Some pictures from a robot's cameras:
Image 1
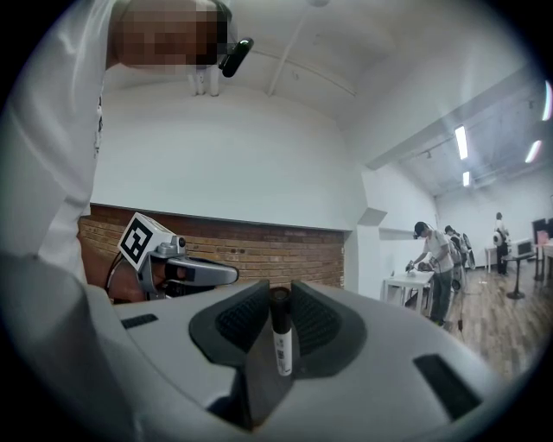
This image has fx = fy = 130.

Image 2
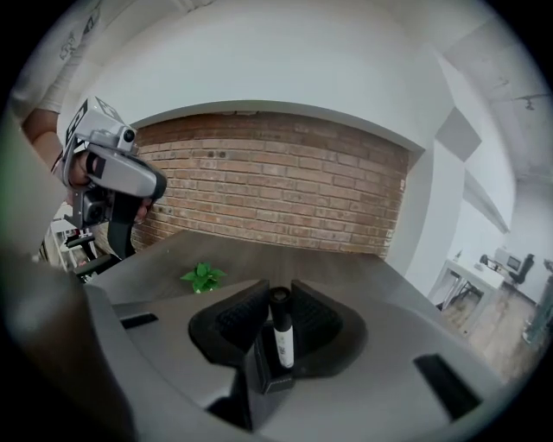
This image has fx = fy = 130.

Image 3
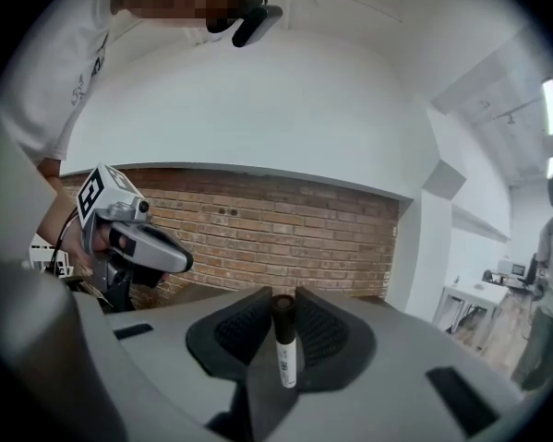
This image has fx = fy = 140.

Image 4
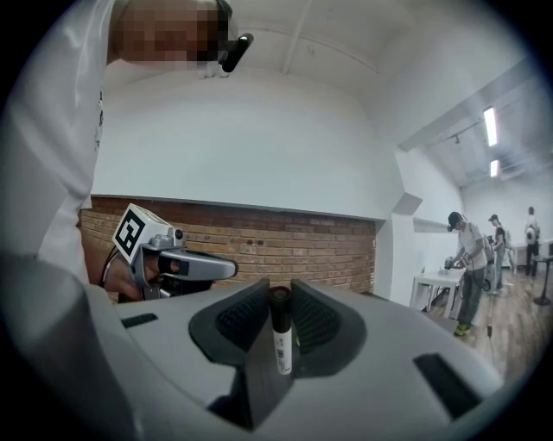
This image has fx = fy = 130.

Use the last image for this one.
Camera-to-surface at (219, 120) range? 81.1 cm
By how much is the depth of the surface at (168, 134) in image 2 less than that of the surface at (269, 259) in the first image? 46.5 cm
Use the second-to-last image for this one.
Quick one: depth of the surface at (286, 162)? 63.7 cm
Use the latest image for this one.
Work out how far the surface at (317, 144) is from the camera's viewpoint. 93.4 cm
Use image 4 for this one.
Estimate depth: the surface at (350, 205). 90.4 cm
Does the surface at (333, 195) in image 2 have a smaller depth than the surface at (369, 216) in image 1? Yes
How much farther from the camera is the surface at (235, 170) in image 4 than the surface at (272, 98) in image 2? 34.7 cm
